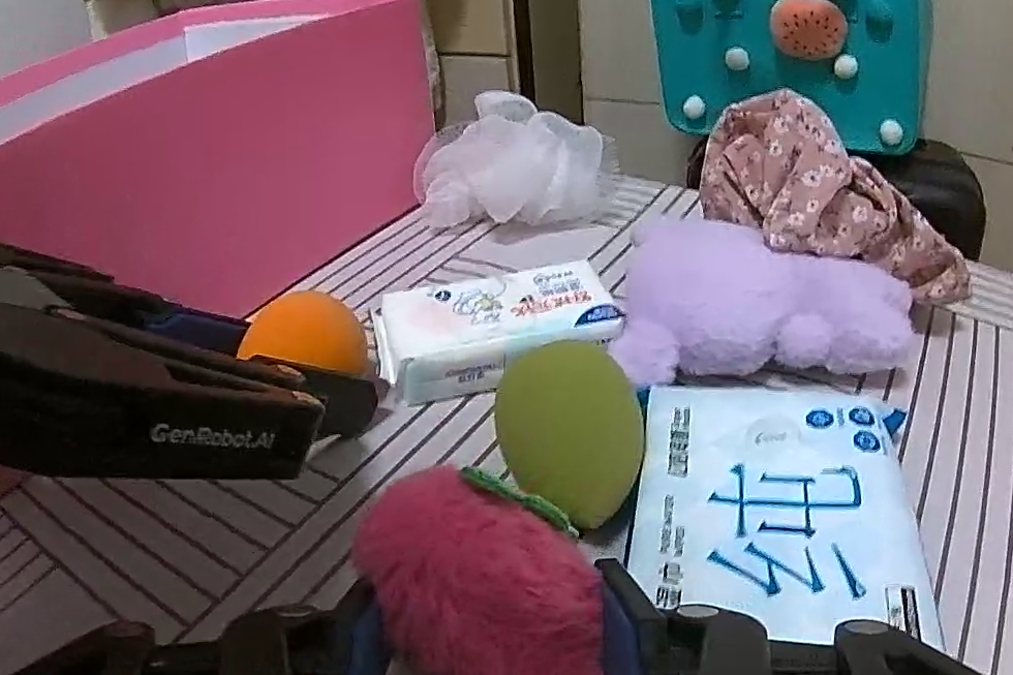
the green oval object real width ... 1.5 inches
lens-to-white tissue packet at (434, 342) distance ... 9.5 inches
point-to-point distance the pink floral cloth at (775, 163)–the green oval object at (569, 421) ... 5.0 inches
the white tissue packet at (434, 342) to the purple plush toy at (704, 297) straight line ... 3.4 inches
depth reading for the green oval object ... 7.6 inches
